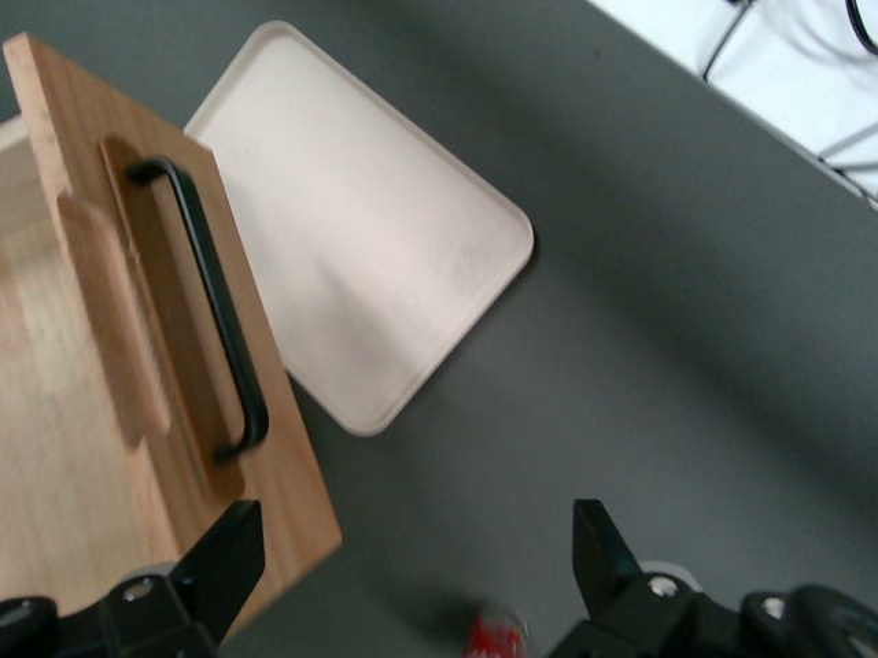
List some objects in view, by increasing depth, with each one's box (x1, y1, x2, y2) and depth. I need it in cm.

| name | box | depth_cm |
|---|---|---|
| wooden drawer | [0, 34, 340, 616] | 23.7 |
| beige rectangular tray | [187, 22, 532, 435] | 53.4 |

